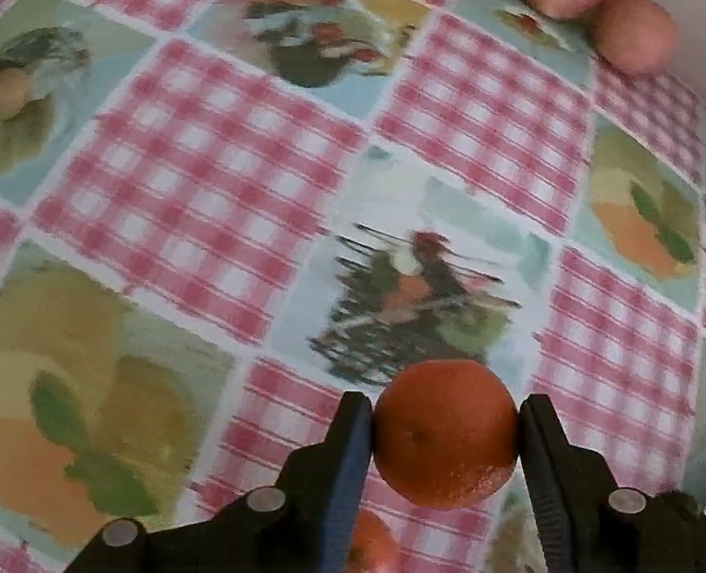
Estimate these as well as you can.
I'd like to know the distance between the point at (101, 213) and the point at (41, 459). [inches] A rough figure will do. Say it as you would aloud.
Four inches.
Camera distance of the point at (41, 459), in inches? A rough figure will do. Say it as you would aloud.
Seven inches.
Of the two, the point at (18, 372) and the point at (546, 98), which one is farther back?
The point at (546, 98).
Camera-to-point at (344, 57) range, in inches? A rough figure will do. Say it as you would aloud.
Ten inches.
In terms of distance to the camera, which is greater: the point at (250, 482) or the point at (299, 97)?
The point at (299, 97).
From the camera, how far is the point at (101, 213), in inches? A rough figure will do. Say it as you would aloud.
Eight inches.
